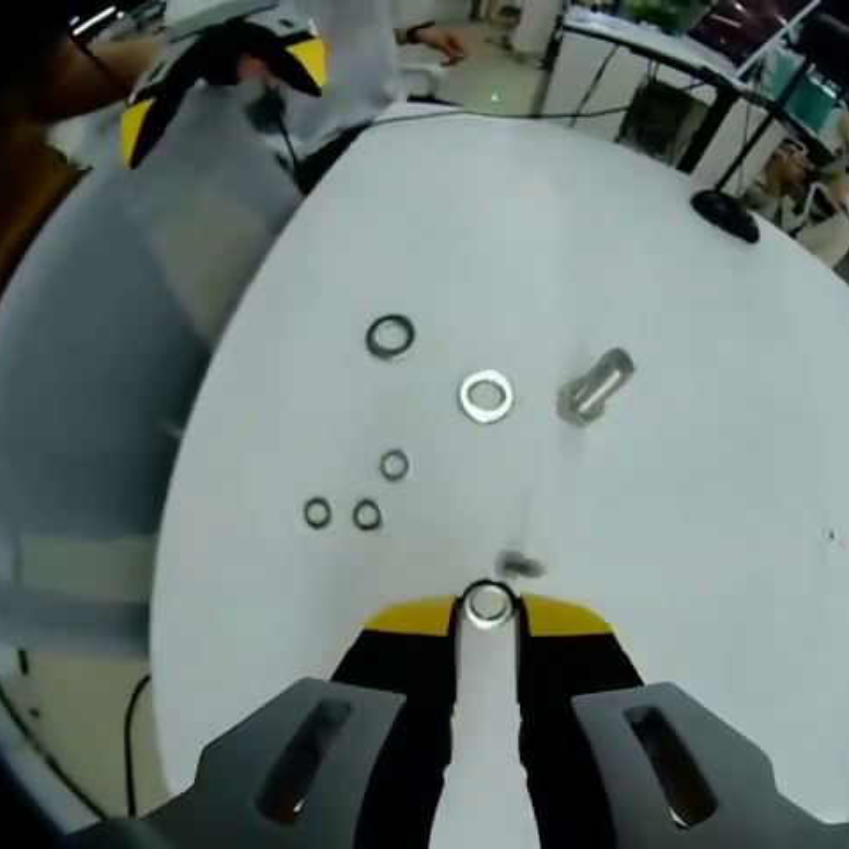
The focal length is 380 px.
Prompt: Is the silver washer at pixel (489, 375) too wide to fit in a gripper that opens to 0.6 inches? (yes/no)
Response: Yes

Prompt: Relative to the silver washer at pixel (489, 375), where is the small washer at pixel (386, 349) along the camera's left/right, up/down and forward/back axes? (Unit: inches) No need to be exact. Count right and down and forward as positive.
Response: -3, -1, +0

